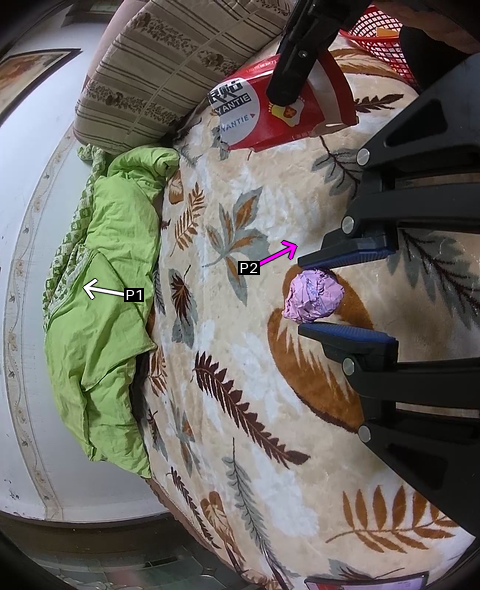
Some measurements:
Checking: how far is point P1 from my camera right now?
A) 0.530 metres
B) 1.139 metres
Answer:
A)
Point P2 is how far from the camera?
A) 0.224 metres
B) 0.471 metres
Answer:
A)
